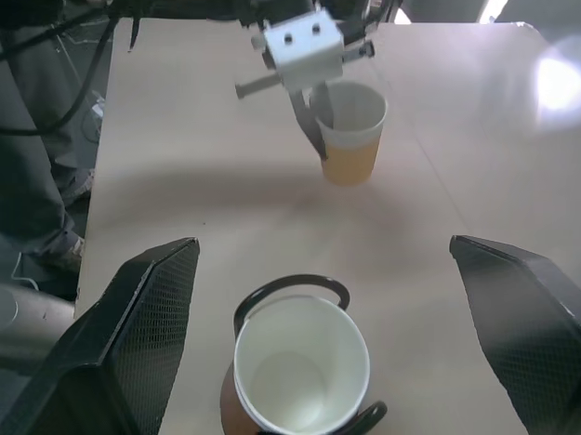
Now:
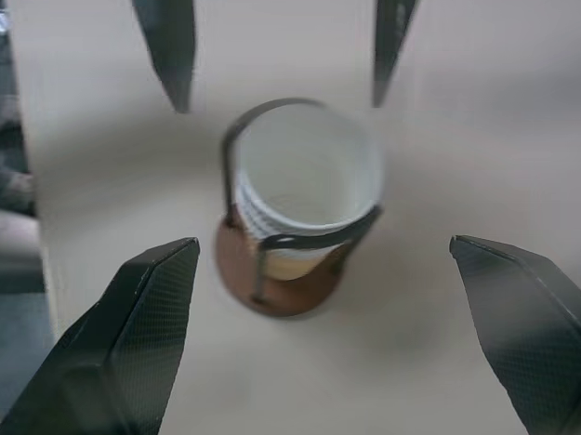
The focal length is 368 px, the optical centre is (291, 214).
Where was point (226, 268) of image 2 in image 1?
[233, 401]
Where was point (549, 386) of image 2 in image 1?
on the gripper
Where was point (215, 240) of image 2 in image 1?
[228, 369]
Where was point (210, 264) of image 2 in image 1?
[219, 394]
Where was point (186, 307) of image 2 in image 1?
on the gripper
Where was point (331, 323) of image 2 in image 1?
out of view
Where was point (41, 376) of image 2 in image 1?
on the gripper
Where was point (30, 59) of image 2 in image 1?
[108, 170]
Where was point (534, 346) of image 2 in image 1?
on the gripper
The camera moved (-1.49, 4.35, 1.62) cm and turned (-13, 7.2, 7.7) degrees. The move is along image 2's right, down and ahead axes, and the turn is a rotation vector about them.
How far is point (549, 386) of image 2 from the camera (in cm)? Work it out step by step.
In image 1: it moves with the camera, so can't triangulate
Depth by eye ~ 6.5 cm
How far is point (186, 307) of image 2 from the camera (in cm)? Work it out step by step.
In image 1: it moves with the camera, so can't triangulate
Depth by eye ~ 9.3 cm
